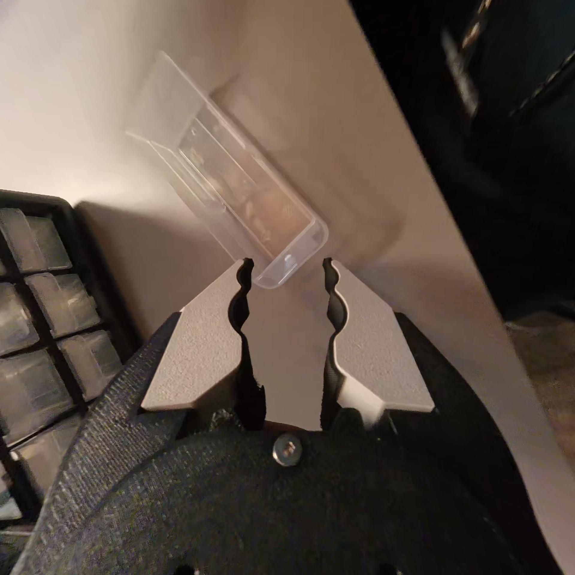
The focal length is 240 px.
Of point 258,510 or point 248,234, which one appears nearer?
point 258,510

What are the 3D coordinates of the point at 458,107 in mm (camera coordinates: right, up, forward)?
(149, 157, 209)

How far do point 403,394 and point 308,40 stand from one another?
206mm

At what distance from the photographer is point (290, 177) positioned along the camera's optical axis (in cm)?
17.2

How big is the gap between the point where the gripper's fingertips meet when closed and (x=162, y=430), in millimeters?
112

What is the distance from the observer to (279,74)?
16.2cm

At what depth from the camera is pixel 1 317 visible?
180mm

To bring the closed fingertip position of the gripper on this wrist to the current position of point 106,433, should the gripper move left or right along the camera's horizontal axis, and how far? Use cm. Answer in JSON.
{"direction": "left", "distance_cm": 4.3}

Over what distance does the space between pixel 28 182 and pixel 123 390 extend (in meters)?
0.35

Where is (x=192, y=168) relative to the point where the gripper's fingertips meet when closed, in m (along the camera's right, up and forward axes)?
(-0.078, 0.081, 0.045)

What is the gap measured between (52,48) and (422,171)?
34.1cm

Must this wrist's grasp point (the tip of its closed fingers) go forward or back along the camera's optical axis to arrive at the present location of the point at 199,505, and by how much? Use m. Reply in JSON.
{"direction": "back", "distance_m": 0.109}

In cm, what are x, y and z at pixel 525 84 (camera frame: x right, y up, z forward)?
(16.1, 13.7, 16.3)

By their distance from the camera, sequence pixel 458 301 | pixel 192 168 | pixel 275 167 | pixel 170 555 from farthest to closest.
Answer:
1. pixel 192 168
2. pixel 275 167
3. pixel 458 301
4. pixel 170 555

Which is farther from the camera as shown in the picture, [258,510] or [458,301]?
[458,301]

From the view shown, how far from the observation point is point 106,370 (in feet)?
0.73

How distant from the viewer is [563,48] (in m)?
0.14

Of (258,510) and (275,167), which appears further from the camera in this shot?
(275,167)

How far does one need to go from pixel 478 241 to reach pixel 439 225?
0.576 feet

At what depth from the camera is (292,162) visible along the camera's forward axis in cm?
17.0

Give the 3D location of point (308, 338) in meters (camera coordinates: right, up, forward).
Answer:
(0.016, -0.041, 0.191)

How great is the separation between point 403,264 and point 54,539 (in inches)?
6.88

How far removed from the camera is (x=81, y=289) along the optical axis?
0.760 feet

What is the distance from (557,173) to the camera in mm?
187

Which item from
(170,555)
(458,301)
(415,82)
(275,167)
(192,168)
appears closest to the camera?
(170,555)

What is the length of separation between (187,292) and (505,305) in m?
0.38

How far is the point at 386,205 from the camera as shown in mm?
155
